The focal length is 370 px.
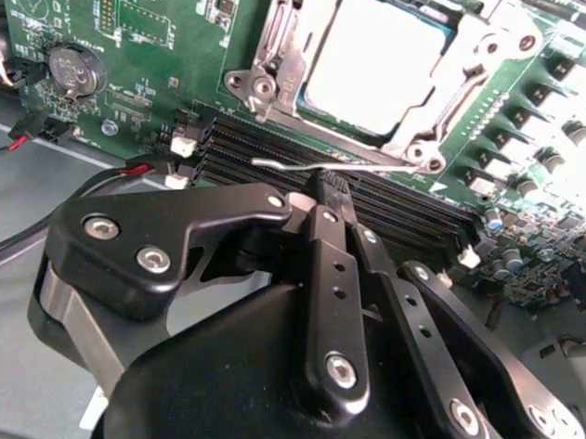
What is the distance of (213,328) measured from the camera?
6.9cm

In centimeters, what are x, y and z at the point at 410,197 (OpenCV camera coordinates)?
(5.5, -1.1, 17.4)

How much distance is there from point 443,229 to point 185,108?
0.447 ft

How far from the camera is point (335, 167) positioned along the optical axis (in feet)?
0.55

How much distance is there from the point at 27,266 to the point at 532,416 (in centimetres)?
16.6

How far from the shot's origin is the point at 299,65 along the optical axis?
137mm

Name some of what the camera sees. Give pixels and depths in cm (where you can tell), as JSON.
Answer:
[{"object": "thin wire locking lever", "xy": [368, 166]}, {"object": "green board", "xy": [154, 33], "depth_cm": 14.4}, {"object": "cpu cover", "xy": [341, 125], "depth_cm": 15.5}]

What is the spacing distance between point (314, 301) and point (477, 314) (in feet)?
0.54

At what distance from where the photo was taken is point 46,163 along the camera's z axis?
0.17m

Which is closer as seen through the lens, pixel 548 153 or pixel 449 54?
pixel 449 54

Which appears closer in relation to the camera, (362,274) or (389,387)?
(389,387)

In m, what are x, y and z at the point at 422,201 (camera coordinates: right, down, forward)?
(0.061, -0.008, 0.174)

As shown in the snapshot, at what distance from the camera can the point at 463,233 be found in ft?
0.59

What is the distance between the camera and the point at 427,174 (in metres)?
0.17

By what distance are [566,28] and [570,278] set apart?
12.8cm

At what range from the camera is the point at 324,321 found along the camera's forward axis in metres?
0.07

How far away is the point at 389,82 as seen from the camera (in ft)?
0.45

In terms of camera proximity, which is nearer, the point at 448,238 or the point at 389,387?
the point at 389,387
